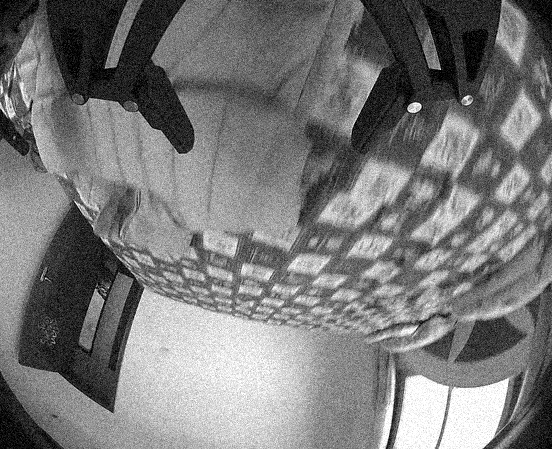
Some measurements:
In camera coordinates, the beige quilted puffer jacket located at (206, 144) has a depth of 211mm.
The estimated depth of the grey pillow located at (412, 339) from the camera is 896mm.
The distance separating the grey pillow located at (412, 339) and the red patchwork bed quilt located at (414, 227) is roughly 1106mm.
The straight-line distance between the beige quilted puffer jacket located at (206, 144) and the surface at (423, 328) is 1316mm.
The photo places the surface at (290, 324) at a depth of 1083mm.
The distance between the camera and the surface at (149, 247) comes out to 311mm.
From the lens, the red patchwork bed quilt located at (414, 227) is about 312mm away.
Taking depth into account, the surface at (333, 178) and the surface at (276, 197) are 77mm apart.
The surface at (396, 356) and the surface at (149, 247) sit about 1931mm from each other.
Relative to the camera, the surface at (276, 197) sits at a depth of 238mm.
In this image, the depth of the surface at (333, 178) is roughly 253mm.
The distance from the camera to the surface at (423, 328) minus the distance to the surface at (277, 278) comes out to 318mm.
